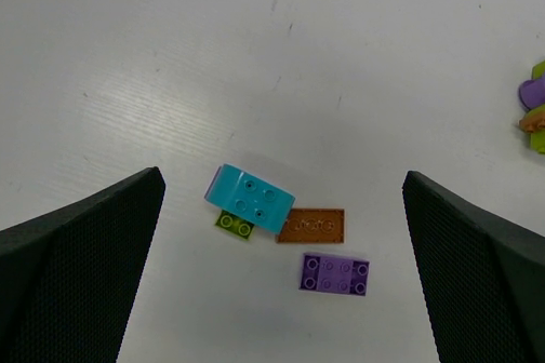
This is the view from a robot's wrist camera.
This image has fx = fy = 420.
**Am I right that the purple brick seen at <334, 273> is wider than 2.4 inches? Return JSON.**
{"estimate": false}

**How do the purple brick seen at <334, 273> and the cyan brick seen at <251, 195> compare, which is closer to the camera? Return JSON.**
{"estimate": "cyan brick"}

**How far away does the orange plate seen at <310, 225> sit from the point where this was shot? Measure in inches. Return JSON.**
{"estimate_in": 15.5}

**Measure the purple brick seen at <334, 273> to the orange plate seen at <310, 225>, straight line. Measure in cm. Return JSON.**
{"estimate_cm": 4.8}

